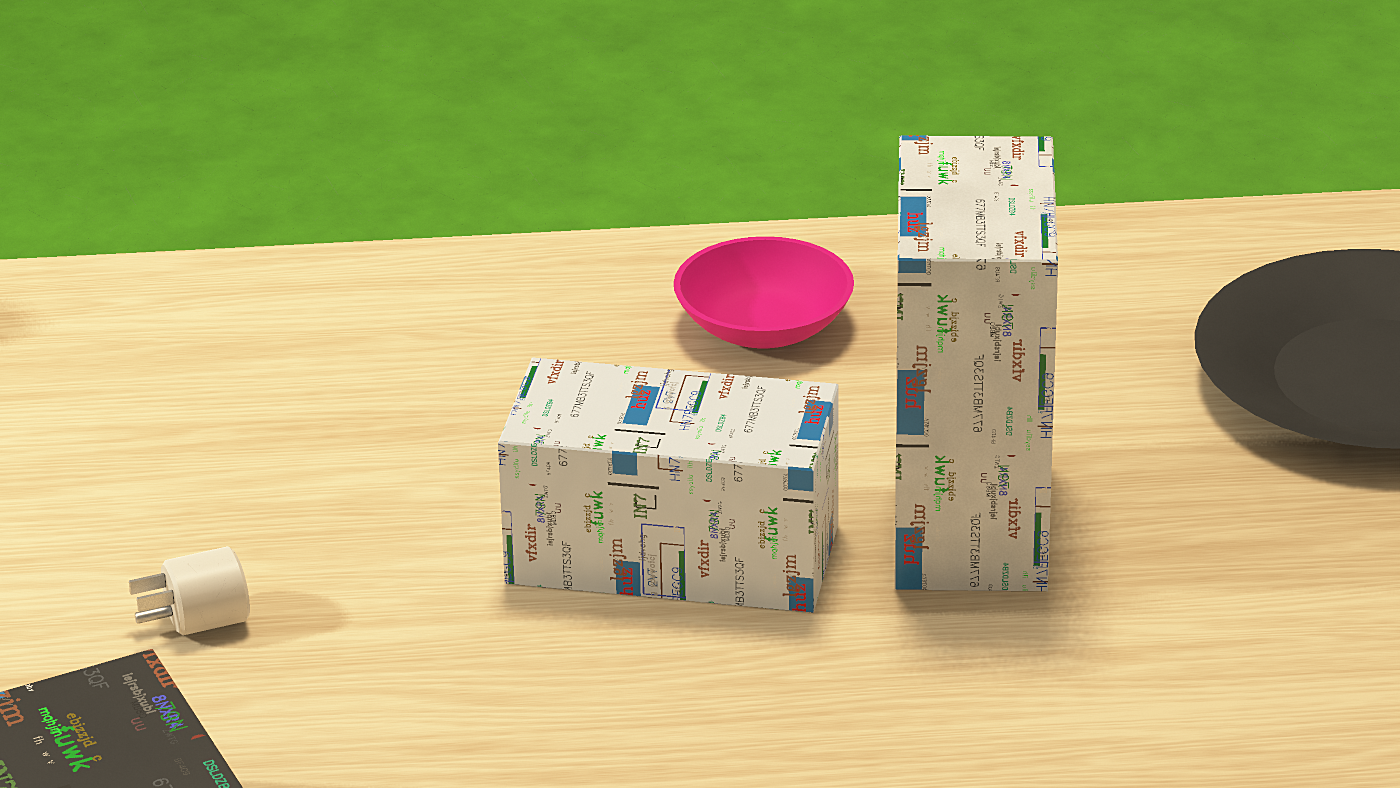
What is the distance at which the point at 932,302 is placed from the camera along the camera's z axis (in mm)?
1785

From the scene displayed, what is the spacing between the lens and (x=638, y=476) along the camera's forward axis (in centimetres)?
182.7

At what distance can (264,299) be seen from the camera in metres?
2.061

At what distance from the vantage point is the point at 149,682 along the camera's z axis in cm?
171.2

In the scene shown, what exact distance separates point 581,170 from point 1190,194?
0.512 m

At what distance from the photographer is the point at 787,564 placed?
6.029 feet

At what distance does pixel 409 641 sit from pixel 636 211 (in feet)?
6.386

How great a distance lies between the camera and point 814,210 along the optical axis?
3.763 m

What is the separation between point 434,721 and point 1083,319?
404 mm

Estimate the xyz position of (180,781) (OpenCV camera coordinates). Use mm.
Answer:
(-191, 142, 1661)

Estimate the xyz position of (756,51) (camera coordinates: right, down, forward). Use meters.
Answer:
(0.050, -0.302, 3.995)

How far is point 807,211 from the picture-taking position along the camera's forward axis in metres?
3.762

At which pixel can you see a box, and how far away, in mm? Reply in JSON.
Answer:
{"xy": [670, 484], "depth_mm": 1827}

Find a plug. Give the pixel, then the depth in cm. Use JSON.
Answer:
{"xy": [195, 592], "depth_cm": 182.7}

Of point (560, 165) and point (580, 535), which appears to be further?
point (560, 165)

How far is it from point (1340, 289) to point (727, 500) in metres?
0.357

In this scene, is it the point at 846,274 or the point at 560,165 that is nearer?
the point at 846,274

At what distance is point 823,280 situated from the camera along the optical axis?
80.41 inches

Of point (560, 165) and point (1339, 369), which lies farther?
point (560, 165)
